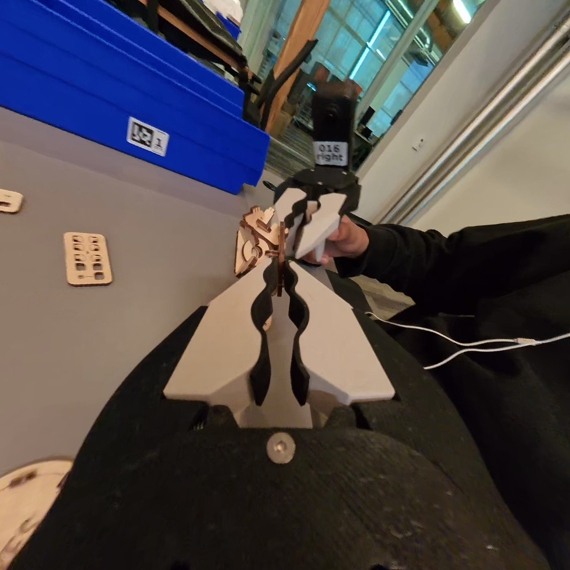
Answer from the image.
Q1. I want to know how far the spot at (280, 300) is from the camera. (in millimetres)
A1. It's 273 mm away.

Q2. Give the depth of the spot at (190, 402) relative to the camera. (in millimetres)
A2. The depth is 63 mm.

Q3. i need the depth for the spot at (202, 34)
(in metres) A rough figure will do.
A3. Depth: 1.11 m.

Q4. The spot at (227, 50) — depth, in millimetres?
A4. That's 1171 mm.

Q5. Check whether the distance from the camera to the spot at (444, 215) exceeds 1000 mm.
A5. Yes.

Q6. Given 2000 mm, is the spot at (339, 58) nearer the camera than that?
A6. No.

